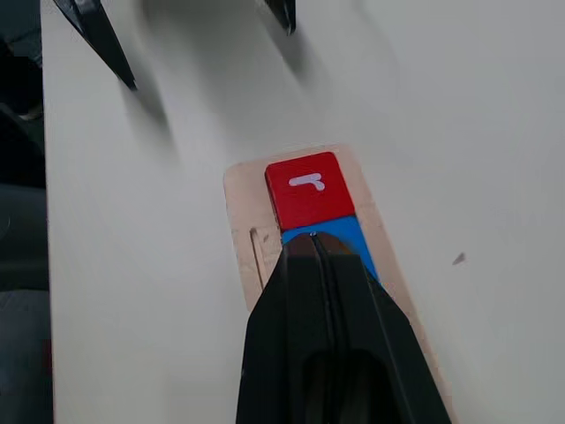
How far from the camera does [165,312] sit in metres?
0.123

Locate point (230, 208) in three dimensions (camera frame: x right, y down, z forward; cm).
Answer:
(-1.8, -0.1, 13.0)

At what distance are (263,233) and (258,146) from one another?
1.67 inches

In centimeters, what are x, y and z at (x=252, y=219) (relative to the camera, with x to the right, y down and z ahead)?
(-0.9, 0.3, 12.7)

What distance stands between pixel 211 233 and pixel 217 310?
0.094 ft

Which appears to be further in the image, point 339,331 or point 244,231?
point 244,231

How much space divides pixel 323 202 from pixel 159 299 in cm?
6.9

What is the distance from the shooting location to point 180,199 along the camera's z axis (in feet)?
0.457

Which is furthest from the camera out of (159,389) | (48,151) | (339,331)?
(48,151)

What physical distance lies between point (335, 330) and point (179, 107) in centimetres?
13.0

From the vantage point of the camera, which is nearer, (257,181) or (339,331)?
(339,331)

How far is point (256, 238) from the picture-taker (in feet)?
0.408

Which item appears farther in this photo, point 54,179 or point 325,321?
point 54,179

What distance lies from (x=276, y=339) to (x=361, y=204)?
80 millimetres

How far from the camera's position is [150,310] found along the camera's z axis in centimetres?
12.4

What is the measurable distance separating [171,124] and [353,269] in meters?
0.116

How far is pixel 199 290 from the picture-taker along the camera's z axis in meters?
0.126

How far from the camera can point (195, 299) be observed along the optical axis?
4.91 inches

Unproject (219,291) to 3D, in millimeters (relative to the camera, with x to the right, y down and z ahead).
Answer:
(-21, 28, 125)

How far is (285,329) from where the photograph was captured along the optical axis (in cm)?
6.1

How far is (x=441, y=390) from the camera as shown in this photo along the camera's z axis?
11.3cm

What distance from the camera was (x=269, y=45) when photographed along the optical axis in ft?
0.566

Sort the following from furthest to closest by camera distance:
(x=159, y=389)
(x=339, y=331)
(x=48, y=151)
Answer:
(x=48, y=151) > (x=159, y=389) > (x=339, y=331)
